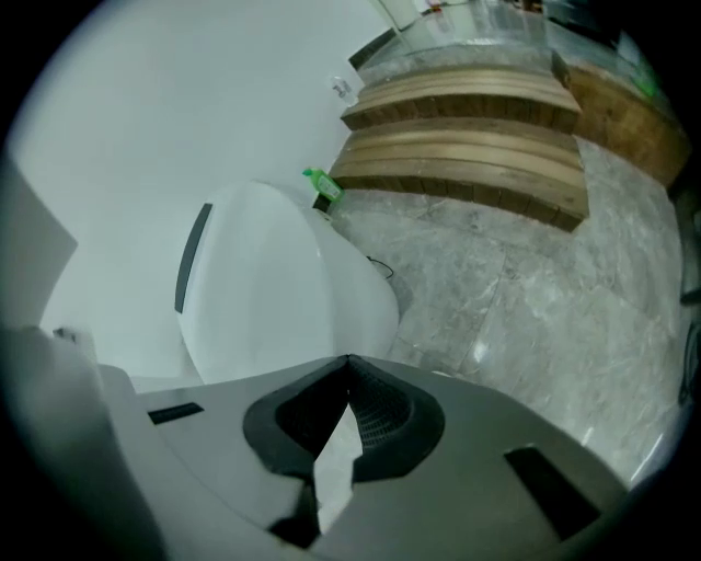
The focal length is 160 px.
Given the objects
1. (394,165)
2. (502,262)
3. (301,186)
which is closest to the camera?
(502,262)

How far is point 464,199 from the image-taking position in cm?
46.8

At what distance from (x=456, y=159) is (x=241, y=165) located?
2.470 ft

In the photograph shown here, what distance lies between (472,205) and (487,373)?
1.705ft

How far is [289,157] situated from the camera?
602 mm

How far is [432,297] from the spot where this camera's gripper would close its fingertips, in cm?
45.9

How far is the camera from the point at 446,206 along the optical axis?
508 millimetres

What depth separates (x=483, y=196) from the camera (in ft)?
1.328

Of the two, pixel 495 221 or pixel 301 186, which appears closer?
pixel 495 221

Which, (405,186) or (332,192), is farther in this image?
(332,192)

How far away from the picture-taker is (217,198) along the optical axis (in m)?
0.309

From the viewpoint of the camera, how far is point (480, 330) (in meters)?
0.383

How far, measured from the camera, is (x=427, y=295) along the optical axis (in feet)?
1.615

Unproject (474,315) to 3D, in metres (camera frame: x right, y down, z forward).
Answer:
(0.356, 0.112, 0.401)

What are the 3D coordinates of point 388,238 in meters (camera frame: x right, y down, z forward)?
(0.145, -0.143, 0.614)

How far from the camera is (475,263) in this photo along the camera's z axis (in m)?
0.427

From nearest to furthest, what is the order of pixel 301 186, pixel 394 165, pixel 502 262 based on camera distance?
1. pixel 502 262
2. pixel 394 165
3. pixel 301 186

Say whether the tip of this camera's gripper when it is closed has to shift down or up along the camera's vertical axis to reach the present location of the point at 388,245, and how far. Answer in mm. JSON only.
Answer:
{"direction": "up", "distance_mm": 165}

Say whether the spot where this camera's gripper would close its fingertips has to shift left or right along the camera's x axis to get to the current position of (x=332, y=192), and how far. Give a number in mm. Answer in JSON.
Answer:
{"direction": "left", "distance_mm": 82}

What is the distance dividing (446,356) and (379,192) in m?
0.681

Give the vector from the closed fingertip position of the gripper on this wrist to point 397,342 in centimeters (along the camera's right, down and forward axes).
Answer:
(16.0, 16.6, 40.4)

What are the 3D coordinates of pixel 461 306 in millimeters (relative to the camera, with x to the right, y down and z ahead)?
(326, 89, 428)

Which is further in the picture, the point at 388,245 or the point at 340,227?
the point at 340,227

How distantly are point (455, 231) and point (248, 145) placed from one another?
0.806 metres

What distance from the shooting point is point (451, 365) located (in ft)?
1.316

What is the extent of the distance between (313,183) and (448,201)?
0.576 m

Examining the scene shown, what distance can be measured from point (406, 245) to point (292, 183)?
21.94 inches
